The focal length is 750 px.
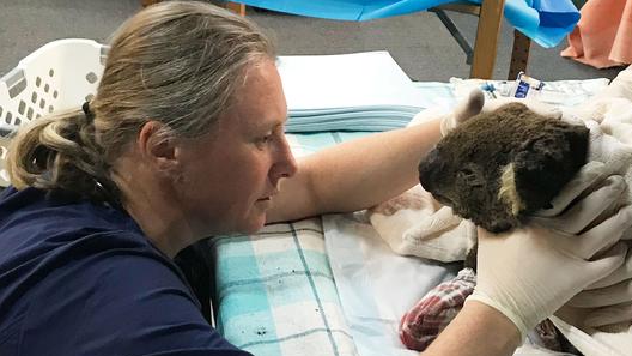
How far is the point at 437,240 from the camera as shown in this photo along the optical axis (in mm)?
1245

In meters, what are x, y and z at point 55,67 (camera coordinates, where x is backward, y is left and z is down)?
(-2.18, 0.75, -0.32)

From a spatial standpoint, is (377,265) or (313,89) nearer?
(377,265)

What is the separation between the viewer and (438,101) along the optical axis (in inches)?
69.7

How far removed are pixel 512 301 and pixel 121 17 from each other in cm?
307

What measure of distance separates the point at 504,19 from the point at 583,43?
3.63 ft

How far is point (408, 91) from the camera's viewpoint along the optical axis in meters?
1.76

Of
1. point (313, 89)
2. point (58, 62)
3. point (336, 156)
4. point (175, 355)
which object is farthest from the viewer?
point (58, 62)

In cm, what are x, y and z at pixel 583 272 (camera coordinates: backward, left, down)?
(-95, -34, 12)

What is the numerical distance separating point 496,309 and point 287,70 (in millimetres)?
1000

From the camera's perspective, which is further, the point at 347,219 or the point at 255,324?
the point at 347,219

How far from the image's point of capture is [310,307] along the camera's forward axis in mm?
1150

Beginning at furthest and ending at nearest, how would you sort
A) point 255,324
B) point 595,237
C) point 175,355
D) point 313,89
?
point 313,89 > point 255,324 > point 595,237 > point 175,355

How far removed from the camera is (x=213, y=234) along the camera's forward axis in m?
1.08

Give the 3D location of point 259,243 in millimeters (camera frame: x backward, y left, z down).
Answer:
(-1290, 97, 113)

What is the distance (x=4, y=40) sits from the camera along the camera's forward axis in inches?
130

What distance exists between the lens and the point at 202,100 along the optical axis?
36.4 inches

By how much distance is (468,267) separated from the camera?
46.9 inches

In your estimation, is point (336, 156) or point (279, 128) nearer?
point (279, 128)

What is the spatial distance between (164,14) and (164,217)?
0.87ft

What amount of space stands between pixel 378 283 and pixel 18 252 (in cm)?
58

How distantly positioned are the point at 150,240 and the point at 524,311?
49cm

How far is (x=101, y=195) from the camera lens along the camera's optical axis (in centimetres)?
98
